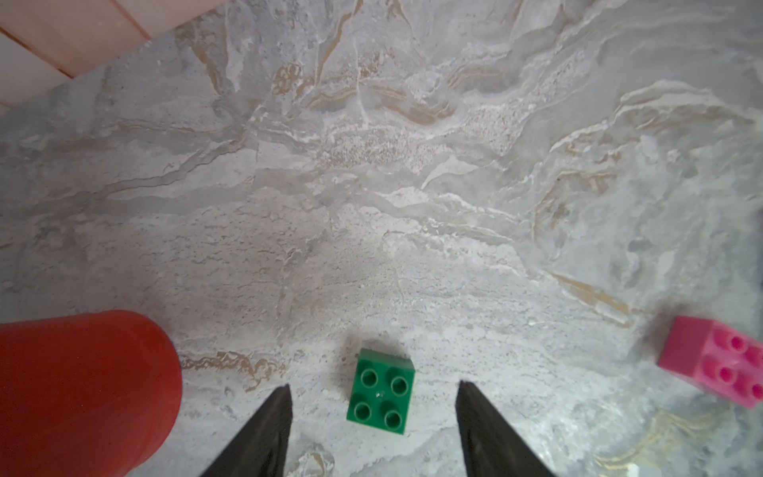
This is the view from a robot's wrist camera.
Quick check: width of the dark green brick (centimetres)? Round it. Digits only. 3
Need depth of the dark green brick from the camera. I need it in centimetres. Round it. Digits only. 14
